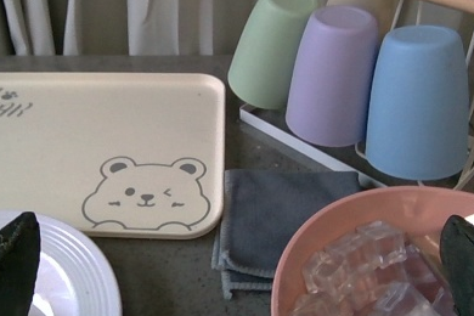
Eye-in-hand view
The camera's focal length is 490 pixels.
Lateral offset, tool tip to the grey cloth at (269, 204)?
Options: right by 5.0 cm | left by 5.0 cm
right by 5.0 cm
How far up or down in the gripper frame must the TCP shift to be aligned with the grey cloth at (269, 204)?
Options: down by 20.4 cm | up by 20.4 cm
down by 20.4 cm
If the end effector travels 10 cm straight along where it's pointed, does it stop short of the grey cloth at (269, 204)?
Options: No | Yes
Yes
